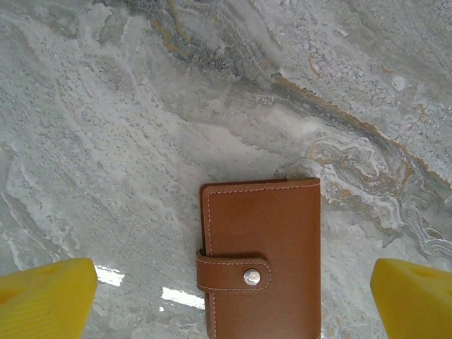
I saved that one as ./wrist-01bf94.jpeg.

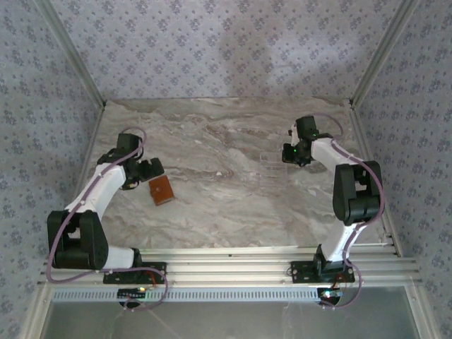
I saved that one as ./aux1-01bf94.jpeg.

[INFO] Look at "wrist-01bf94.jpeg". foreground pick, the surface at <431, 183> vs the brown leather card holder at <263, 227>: brown leather card holder at <263, 227>
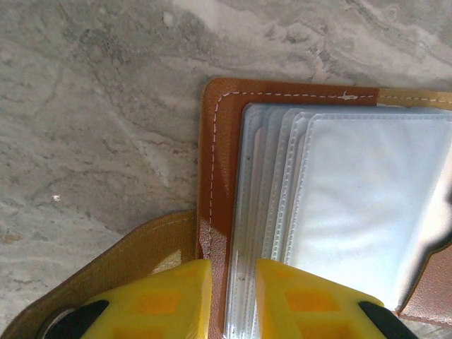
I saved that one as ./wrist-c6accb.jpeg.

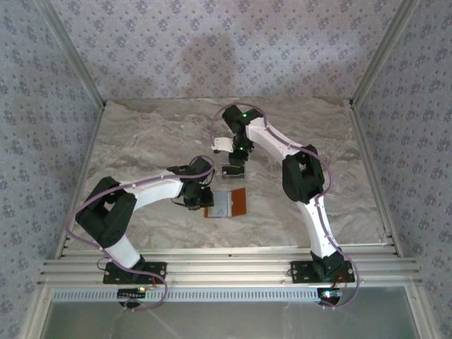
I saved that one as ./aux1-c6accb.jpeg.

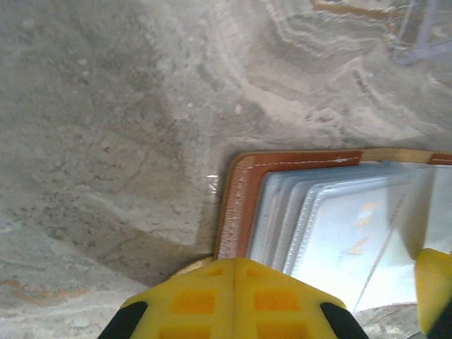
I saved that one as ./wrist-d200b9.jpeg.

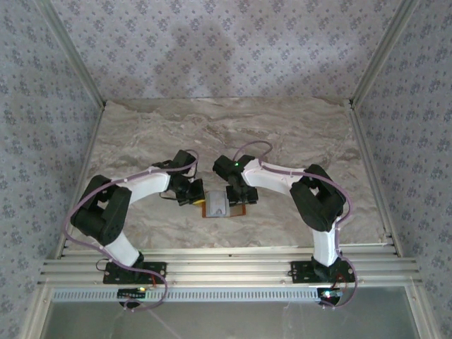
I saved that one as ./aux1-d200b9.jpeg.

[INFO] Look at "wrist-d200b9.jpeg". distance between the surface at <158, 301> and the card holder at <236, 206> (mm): 40
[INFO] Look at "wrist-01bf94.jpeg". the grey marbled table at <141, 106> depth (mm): 167
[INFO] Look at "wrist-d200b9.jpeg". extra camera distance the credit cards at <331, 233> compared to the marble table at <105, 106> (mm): 43
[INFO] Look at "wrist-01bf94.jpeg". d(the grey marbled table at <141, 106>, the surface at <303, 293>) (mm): 151
